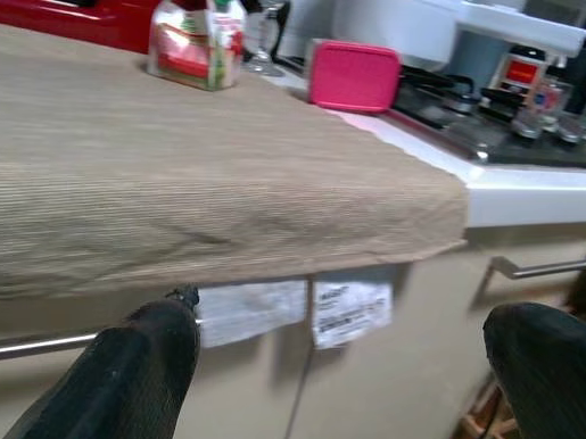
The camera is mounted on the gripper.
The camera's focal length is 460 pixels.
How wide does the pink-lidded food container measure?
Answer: approx. 6.5 centimeters
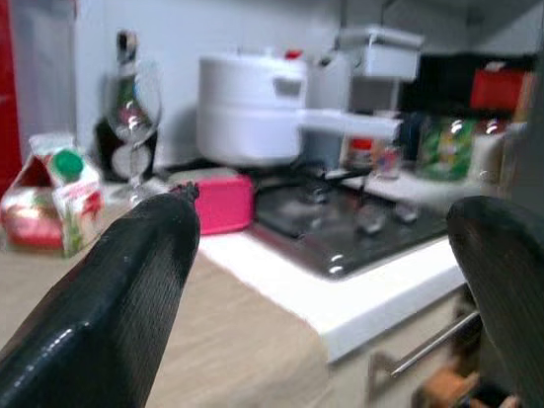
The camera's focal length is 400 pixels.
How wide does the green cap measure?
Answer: approx. 3.0 centimeters
